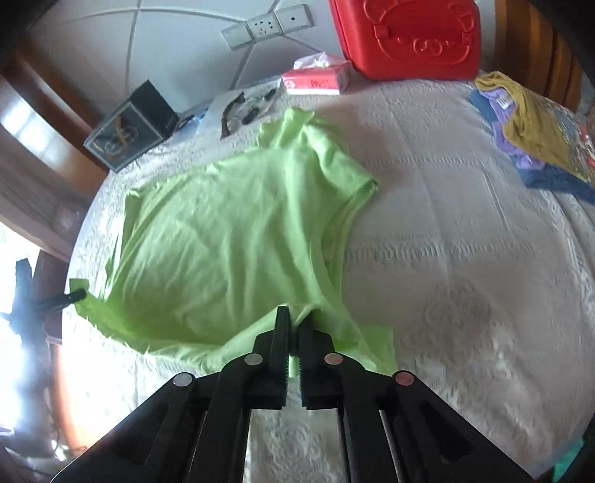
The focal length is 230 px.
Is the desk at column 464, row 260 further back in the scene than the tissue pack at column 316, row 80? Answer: No
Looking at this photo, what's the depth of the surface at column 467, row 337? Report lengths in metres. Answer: Approx. 0.169m
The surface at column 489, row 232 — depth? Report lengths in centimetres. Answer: Approx. 19.4cm
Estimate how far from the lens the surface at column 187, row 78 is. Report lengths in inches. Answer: Approx. 21.6in
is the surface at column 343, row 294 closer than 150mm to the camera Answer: No
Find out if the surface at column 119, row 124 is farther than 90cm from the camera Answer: No
